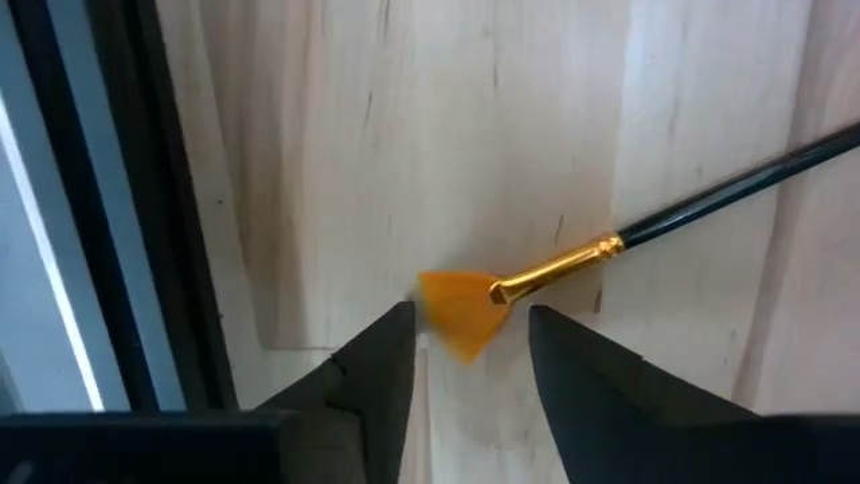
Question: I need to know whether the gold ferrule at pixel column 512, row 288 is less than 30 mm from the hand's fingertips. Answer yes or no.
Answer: Yes.

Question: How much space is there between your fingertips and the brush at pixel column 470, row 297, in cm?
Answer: 0.8

